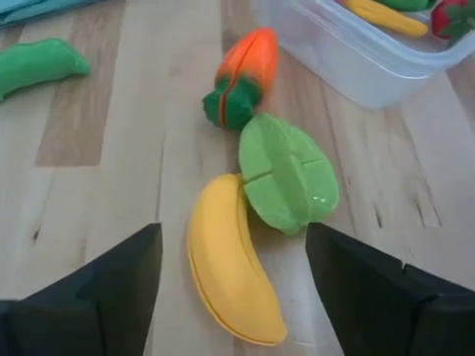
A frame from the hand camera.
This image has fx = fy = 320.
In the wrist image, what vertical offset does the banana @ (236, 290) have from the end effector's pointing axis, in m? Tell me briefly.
Target offset 0.049 m down.
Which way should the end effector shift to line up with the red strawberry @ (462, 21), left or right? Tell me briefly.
Pretty sure it's right.
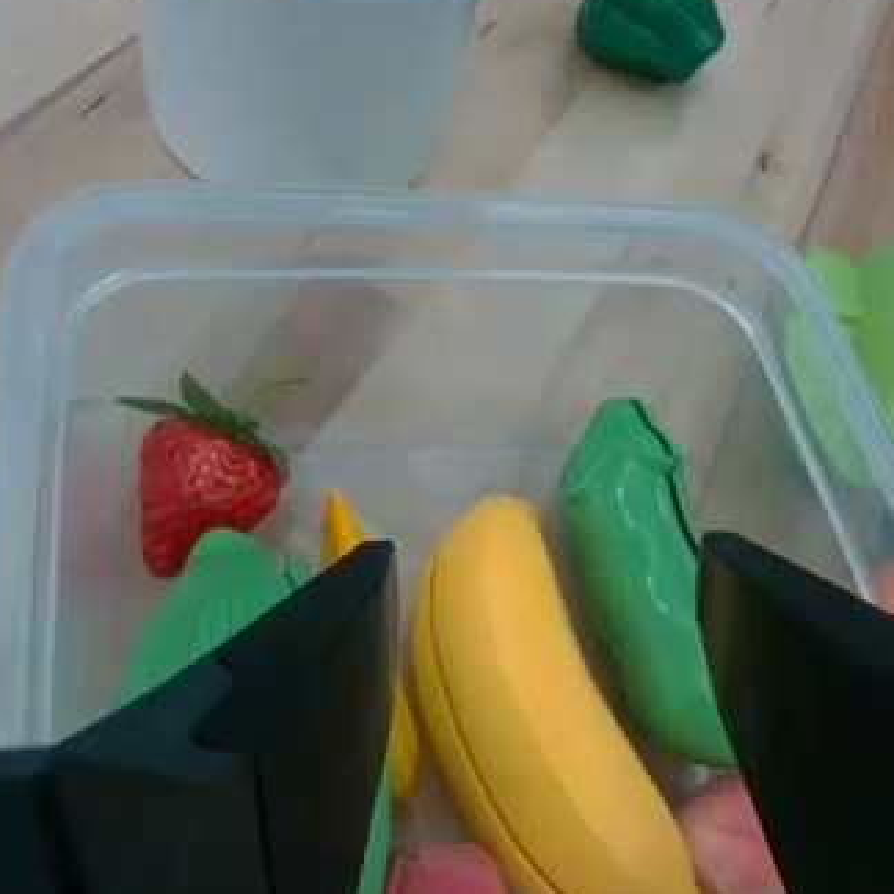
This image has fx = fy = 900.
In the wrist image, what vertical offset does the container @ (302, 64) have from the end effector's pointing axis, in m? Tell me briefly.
Target offset 0.063 m up.
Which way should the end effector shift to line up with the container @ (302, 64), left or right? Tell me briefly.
Pretty sure it's left.
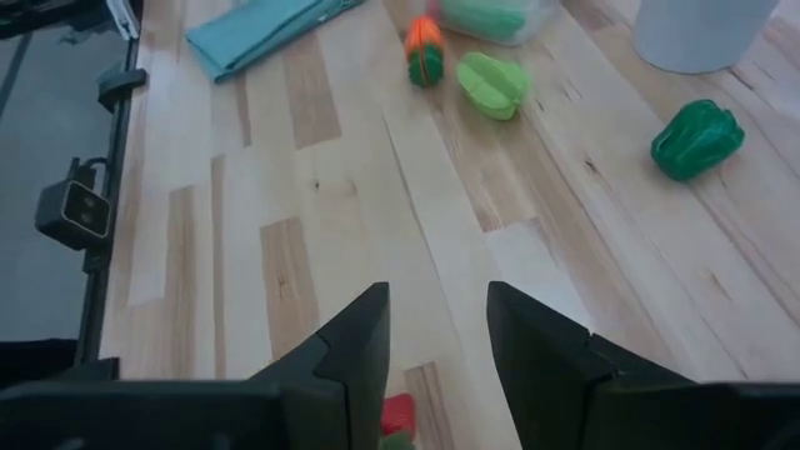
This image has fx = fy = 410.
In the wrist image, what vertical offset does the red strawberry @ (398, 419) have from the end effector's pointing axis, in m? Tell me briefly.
Target offset 0.132 m down.
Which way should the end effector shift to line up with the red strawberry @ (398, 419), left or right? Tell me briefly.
Pretty sure it's left.
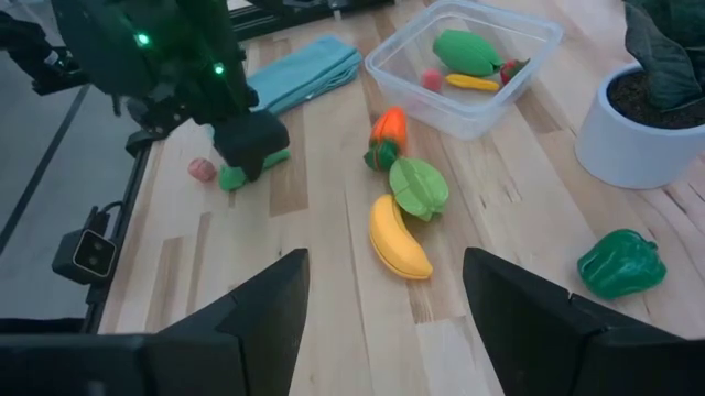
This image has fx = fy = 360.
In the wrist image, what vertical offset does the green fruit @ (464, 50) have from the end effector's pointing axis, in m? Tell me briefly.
Target offset 0.074 m up.
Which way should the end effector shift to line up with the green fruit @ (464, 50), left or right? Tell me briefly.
Pretty sure it's right.
